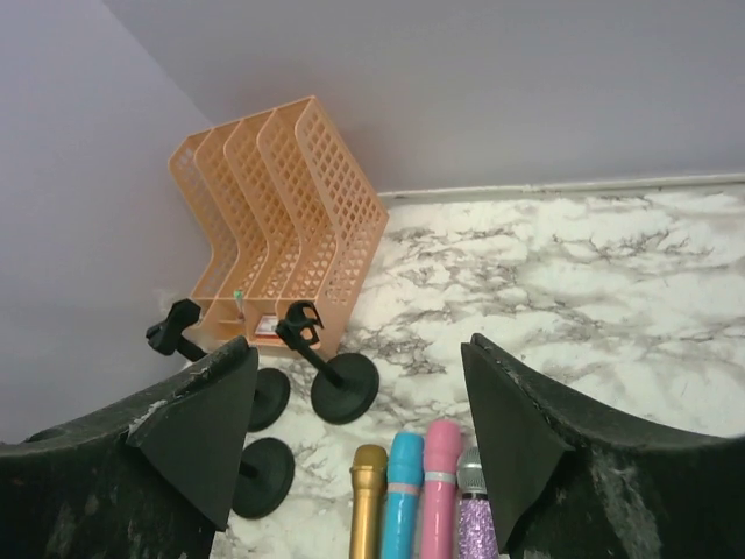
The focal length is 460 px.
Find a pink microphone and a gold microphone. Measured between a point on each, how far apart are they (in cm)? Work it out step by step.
Pink microphone: at (444, 445), depth: about 52.6 cm
Gold microphone: at (370, 459), depth: about 55.5 cm
Offset in the image plane: about 8.9 cm
Depth offset = 55.5 - 52.6 = 2.9 cm
Total distance = sqrt(offset in the image plane^2 + depth offset^2) = sqrt(8.9^2 + 2.9^2) = 9.4 cm
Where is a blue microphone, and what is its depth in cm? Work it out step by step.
Position in the image: (408, 451)
Edges: (388, 494), (418, 497)
Span in the image = sqrt((418 - 388)^2 + (497 - 494)^2) = 30 px
Actual span: about 3.5 cm
Distance from the camera = focal length * actual span / span in the image = 460 * 3.5 / 30 = 53.7 cm
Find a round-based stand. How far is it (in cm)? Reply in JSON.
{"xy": [268, 462], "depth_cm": 65.5}
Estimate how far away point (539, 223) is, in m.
0.714
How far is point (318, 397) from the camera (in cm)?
68.5
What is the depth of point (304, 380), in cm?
74.1
